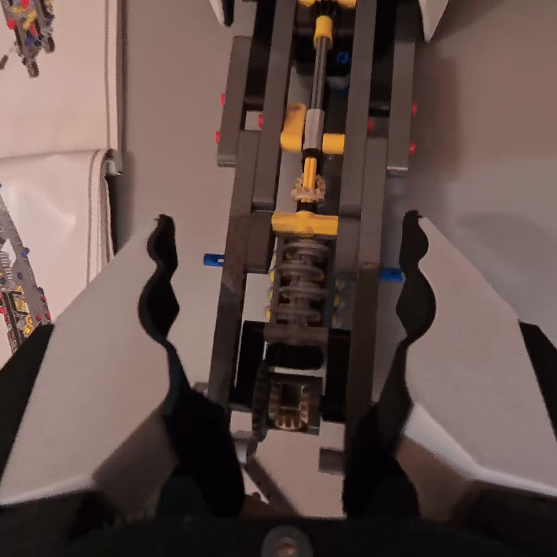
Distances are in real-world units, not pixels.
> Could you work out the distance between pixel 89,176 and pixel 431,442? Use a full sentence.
The vector from pixel 89,176 to pixel 431,442 has a length of 8.5 inches.
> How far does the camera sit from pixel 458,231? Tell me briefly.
The depth of pixel 458,231 is 6.8 inches.
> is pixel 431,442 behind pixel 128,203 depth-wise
no
